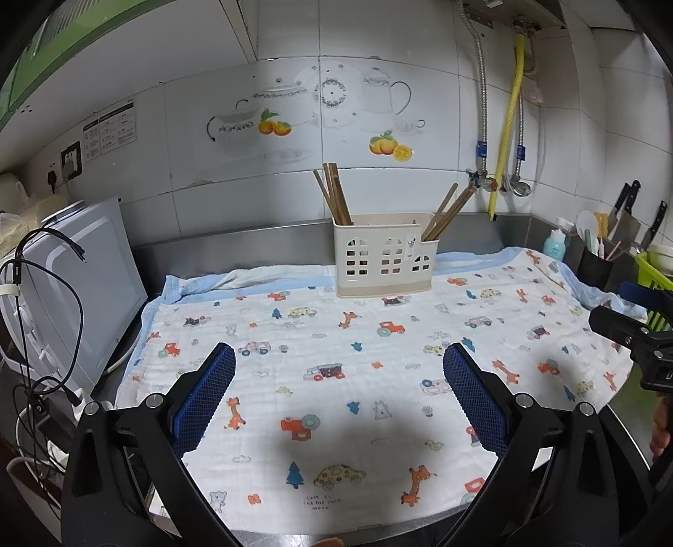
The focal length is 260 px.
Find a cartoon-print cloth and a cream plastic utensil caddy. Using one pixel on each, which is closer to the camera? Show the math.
Cartoon-print cloth: pixel (337, 426), depth ≈ 25.9 cm
Cream plastic utensil caddy: pixel (382, 255), depth ≈ 44.9 cm
Depths: 25.9 < 44.9
Closer: cartoon-print cloth
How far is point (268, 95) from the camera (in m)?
0.41
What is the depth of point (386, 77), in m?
0.43
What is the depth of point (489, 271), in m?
0.56
